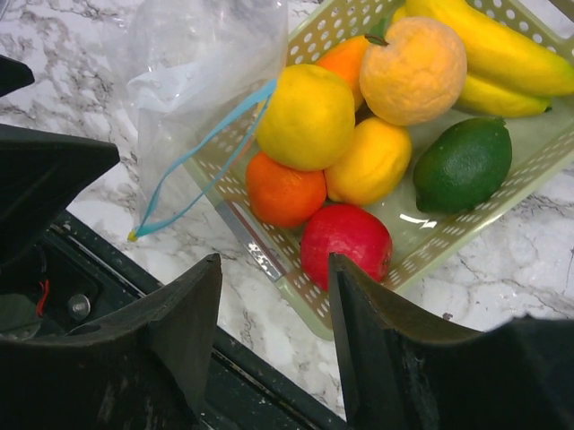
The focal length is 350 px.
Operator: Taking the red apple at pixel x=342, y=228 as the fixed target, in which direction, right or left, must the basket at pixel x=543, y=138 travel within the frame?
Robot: left
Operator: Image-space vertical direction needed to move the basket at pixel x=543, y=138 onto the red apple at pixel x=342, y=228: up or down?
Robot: down
